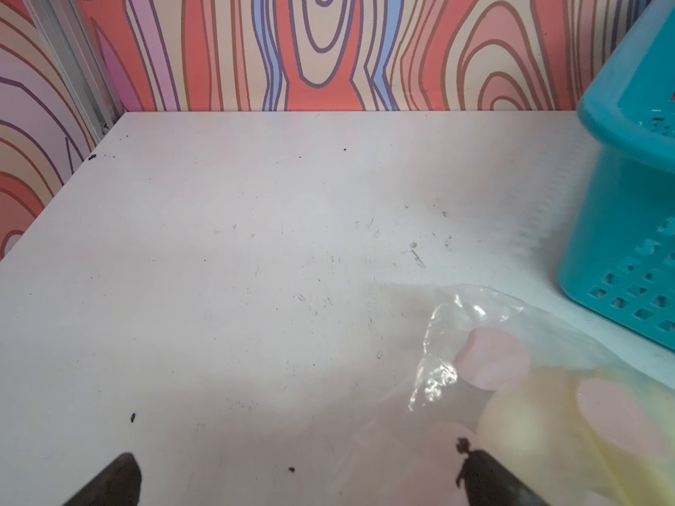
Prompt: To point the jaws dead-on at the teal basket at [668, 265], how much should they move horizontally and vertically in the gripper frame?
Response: Right: 0.168 m, then up: 0.027 m

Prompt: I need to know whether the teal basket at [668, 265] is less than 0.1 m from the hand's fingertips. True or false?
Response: False

